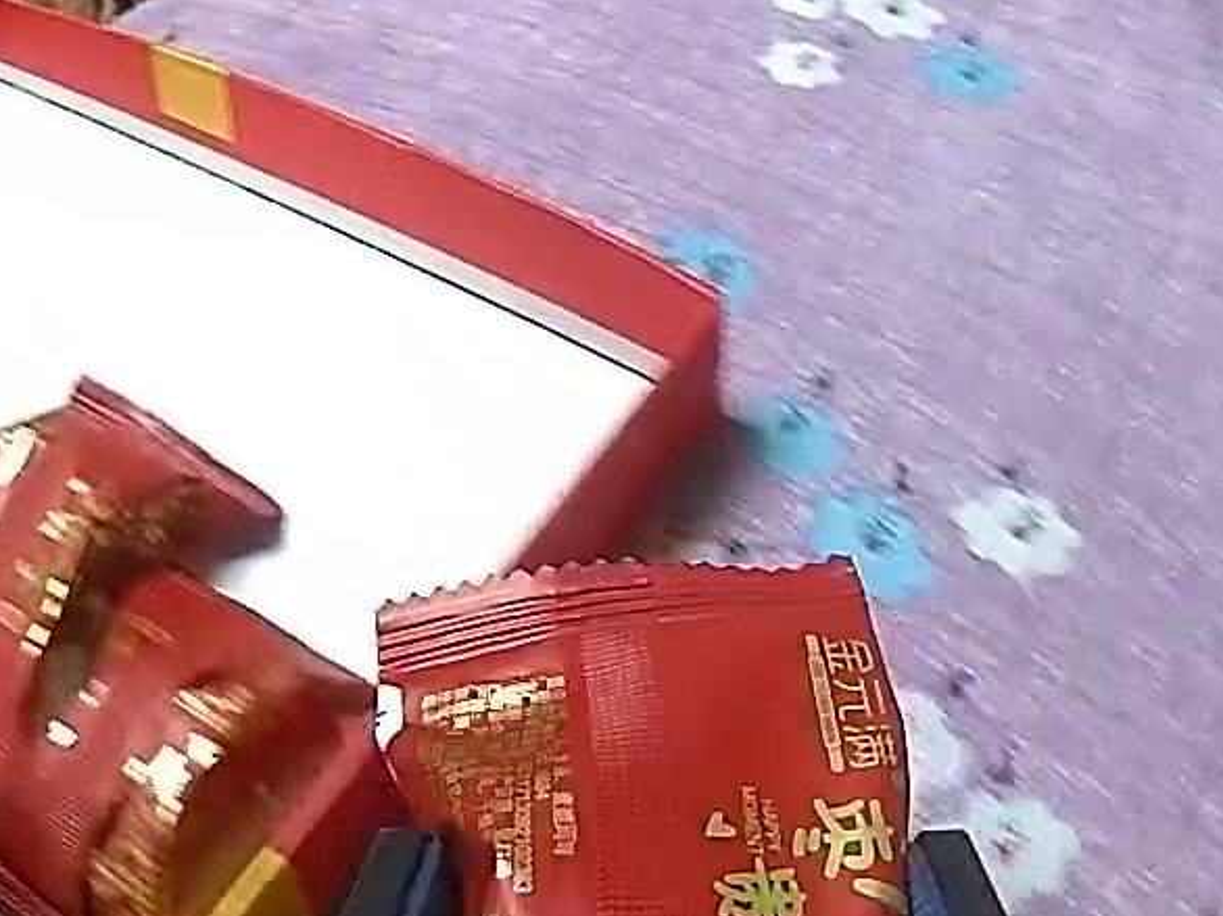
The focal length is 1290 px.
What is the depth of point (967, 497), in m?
0.22
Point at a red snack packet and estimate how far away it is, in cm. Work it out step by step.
Pixel: (658, 766)
Edges: (466, 908), (901, 871)
Size in pixels = sqrt((901 - 466)^2 + (908 - 871)^2) = 437 px
Real size ≈ 3.9 cm
Distance = focal length * real size / size in pixels = 1290 * 3.9 / 437 = 11.5 cm
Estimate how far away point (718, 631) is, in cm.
12.8
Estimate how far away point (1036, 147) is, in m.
0.27
